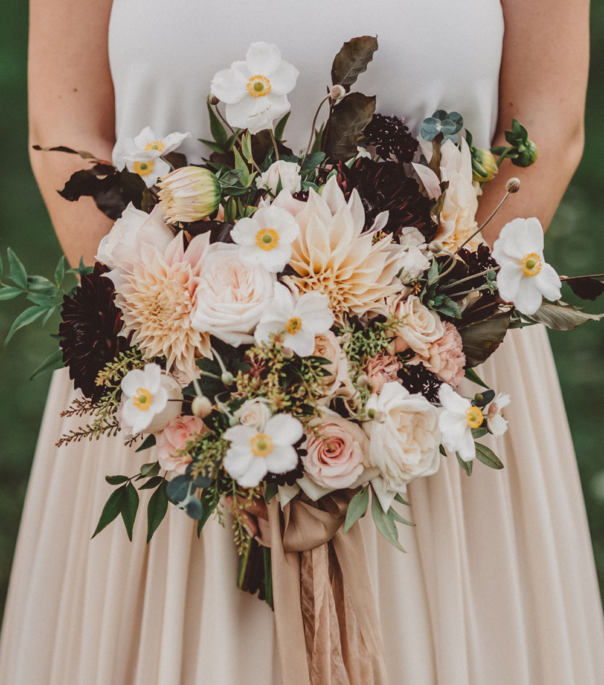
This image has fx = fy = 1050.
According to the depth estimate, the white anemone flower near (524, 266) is 77.8 cm from the camera.
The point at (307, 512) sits 83.2 cm from the camera.
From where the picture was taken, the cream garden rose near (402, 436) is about 76.4 cm away.
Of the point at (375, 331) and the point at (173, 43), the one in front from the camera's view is the point at (375, 331).
